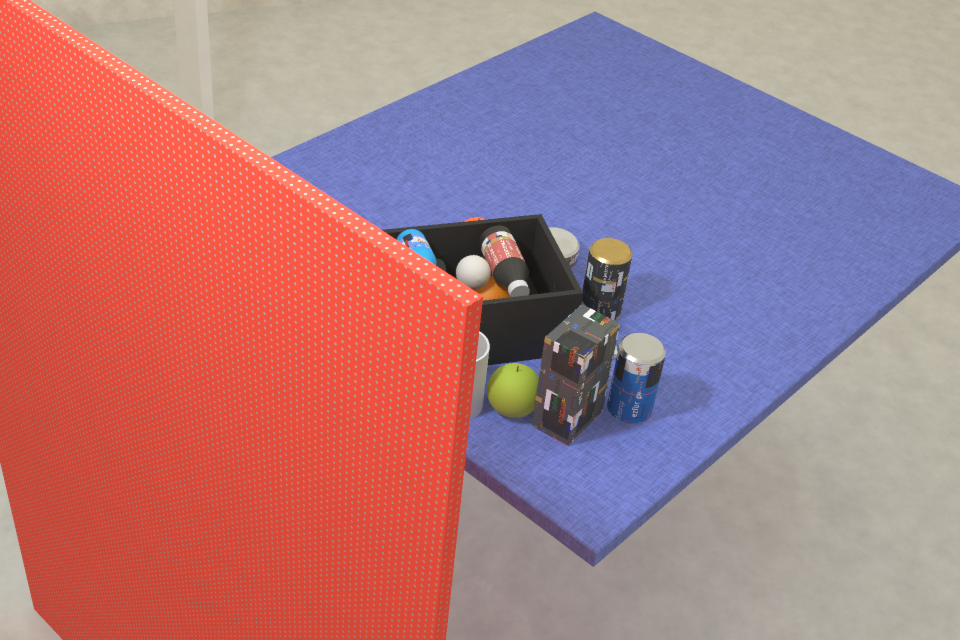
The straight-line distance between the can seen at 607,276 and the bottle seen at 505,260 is 0.16 metres.
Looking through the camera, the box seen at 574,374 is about 1.70 metres away.
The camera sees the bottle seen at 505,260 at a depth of 1.89 metres.
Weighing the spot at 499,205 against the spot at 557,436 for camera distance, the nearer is the spot at 557,436.
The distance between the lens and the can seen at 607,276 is 1.93 metres.
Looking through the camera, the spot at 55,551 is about 2.17 metres away.
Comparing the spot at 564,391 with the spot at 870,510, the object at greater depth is the spot at 870,510.
